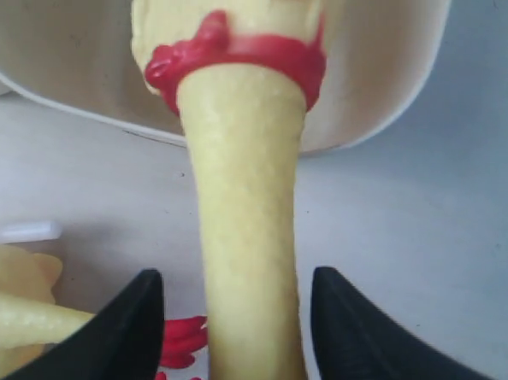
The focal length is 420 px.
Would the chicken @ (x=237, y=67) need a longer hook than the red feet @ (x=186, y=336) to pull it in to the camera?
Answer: No.
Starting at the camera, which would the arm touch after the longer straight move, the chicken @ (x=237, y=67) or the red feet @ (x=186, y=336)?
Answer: The red feet.
